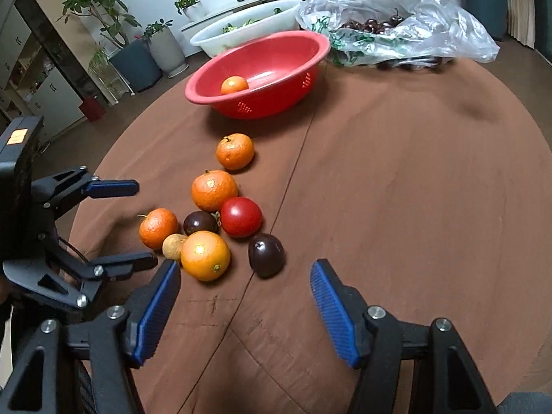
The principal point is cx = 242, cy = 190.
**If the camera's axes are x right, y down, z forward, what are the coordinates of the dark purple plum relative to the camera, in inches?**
[0.5, 1.2, 6.1]

